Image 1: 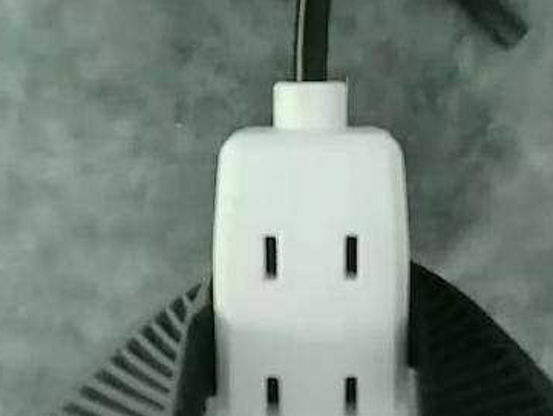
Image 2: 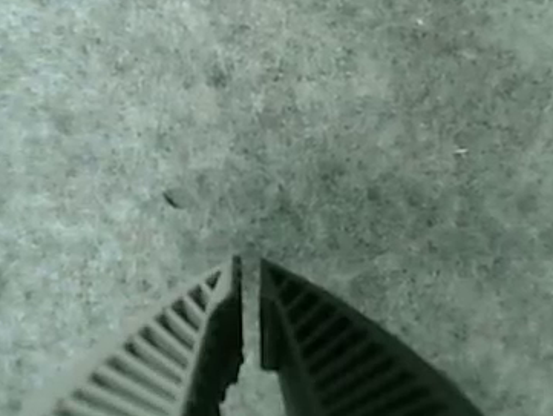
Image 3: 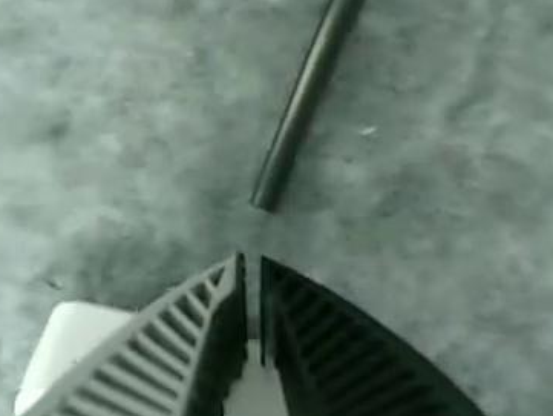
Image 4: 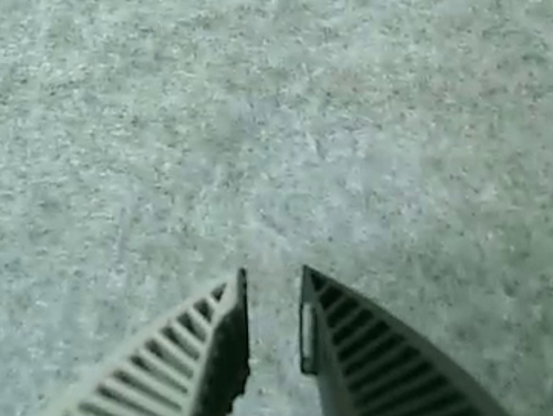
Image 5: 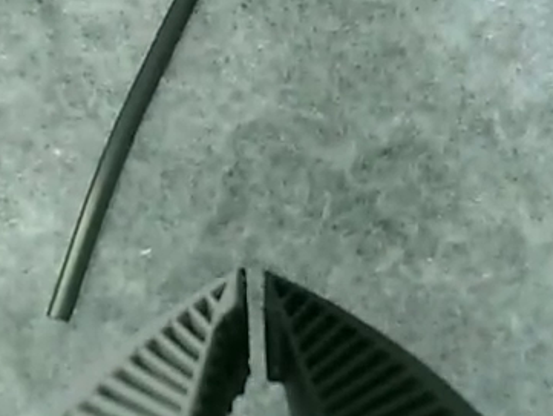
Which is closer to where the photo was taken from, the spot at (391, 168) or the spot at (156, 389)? spot at (156, 389)
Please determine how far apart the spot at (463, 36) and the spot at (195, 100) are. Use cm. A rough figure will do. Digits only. 7
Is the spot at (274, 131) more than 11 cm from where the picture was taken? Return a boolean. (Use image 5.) True
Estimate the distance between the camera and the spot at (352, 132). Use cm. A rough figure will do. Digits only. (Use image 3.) 12
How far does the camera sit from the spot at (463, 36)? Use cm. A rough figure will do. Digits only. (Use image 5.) 17
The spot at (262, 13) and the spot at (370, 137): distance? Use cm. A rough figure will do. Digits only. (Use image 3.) 3
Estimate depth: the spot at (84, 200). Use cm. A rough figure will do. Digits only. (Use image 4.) 20
